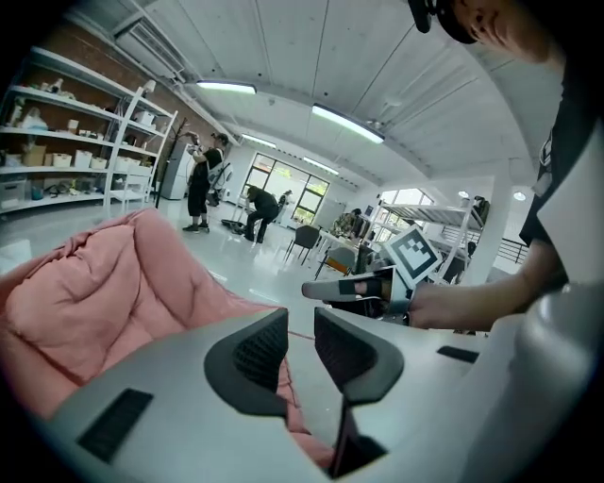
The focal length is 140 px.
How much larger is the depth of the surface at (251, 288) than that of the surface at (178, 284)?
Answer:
1.38 m.
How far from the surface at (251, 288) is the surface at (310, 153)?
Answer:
4.54 m.
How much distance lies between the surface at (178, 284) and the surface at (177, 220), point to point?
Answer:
2.94 m.
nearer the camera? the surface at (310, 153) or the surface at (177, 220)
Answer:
The surface at (177, 220).
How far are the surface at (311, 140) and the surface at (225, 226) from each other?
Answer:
3.45 m.
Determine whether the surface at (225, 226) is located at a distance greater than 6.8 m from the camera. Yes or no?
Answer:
No.
